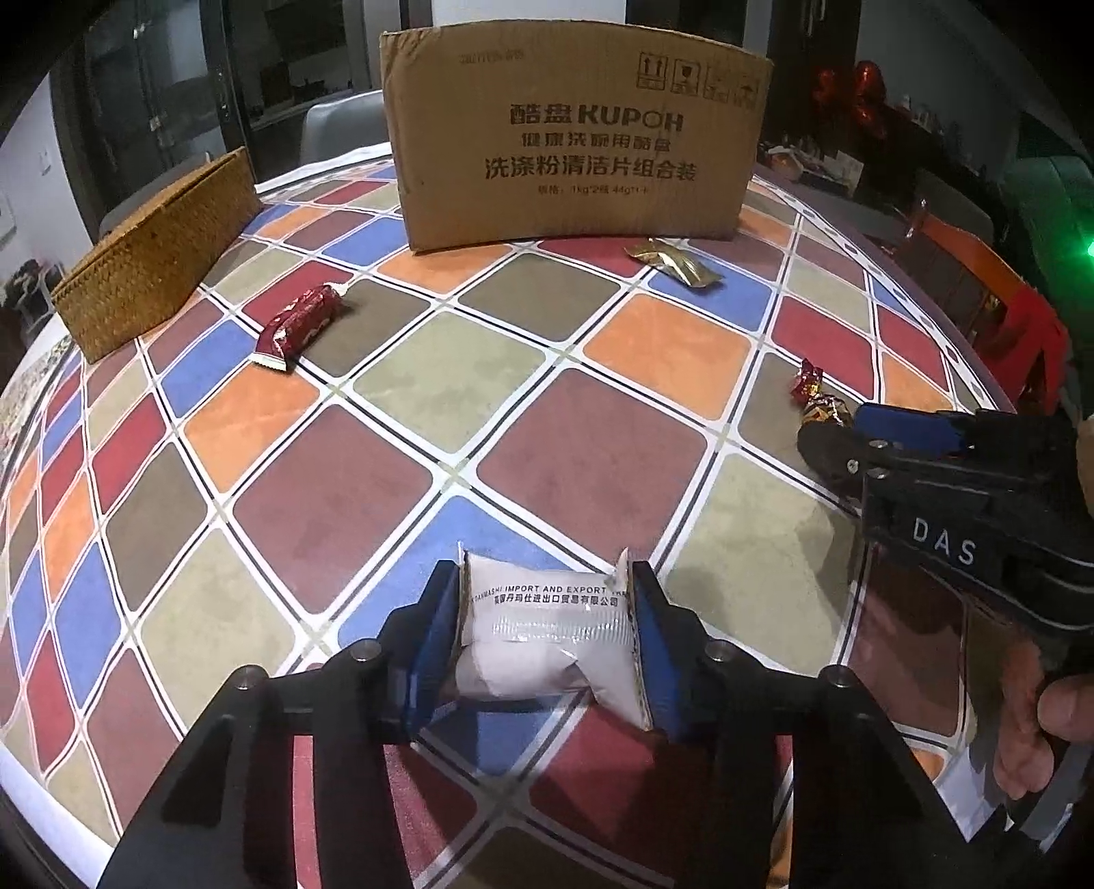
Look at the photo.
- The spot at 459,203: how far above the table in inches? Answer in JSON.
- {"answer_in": 1.4}
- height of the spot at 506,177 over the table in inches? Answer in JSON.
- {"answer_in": 1.9}
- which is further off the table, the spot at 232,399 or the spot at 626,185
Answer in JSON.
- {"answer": "spot at 626,185"}
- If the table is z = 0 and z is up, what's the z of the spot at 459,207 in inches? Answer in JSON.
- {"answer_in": 1.3}
